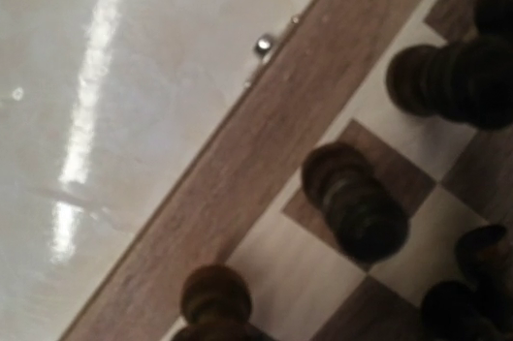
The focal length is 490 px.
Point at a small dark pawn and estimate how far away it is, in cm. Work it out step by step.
Pixel: (217, 306)
Endpoints: (180, 302), (251, 302)
Apparent size = 251 - 180 = 71 px
Actual size ≈ 1.6 cm
Distance = focal length · actual size / apparent size = 490 · 1.6 / 71 = 11.0 cm
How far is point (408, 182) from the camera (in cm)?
12.3
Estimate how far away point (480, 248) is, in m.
0.112
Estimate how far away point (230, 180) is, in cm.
12.7
